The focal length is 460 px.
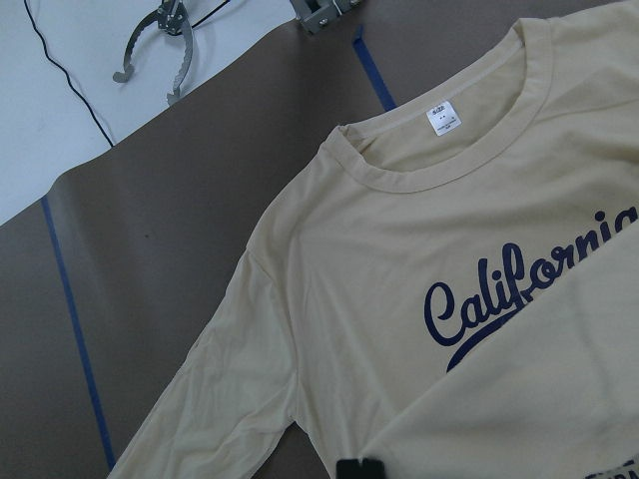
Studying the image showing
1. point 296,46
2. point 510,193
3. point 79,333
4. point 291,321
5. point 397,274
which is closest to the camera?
point 510,193

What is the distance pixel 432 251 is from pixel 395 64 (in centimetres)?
16.7

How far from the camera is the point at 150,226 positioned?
47.9cm

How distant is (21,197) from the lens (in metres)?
0.708

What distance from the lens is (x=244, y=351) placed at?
16.51 inches

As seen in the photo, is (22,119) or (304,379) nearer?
(304,379)

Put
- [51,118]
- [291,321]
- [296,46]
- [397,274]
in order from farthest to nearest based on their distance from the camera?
[51,118]
[296,46]
[291,321]
[397,274]

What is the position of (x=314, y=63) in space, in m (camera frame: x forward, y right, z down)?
(0.430, -0.006, -0.163)

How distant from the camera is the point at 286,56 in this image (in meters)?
0.442

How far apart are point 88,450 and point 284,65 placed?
43.5 centimetres

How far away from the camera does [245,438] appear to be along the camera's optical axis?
0.407 meters

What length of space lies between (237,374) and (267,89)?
270 millimetres

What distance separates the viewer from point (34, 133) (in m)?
0.719

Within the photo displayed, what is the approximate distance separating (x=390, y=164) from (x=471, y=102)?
8.0 cm

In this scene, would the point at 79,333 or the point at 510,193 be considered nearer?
the point at 510,193

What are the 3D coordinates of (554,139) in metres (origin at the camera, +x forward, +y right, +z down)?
(0.344, 0.174, -0.074)

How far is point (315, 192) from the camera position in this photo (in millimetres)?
413

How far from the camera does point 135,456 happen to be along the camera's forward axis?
0.441 metres

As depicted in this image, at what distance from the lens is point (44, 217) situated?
0.539m

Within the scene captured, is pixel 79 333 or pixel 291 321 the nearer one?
pixel 291 321

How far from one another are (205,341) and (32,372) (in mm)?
236

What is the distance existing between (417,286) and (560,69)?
0.197 meters

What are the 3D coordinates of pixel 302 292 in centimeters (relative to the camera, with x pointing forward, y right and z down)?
(40.6, -1.7, 4.8)
